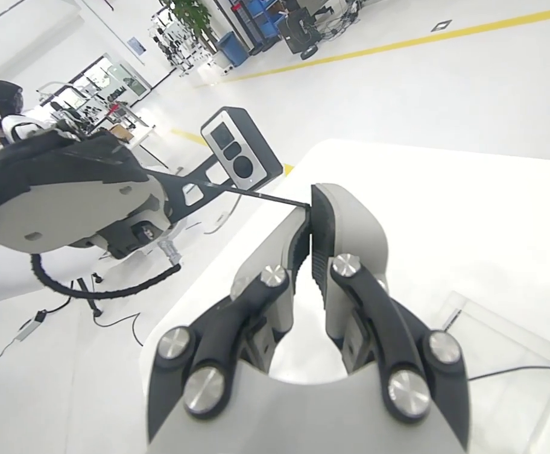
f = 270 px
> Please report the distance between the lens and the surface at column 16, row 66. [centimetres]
That's 491.7 centimetres.
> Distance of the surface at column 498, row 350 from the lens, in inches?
Somewhere near 9.4 inches.
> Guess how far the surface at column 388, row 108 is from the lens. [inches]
That's 66.2 inches.
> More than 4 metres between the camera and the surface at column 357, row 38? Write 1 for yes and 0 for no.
0
